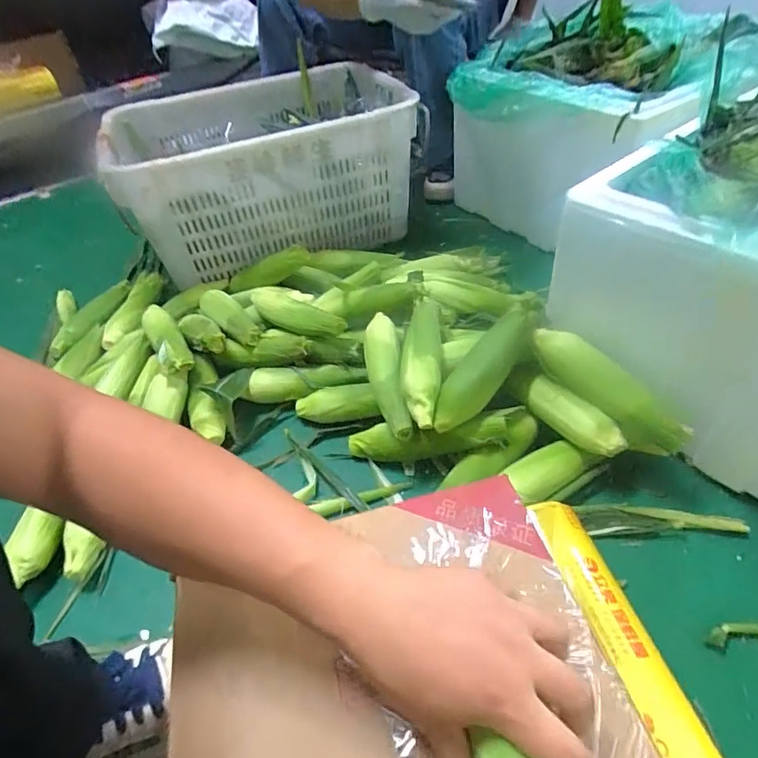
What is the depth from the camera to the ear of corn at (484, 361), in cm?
64.1
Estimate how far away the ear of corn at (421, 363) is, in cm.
67.7
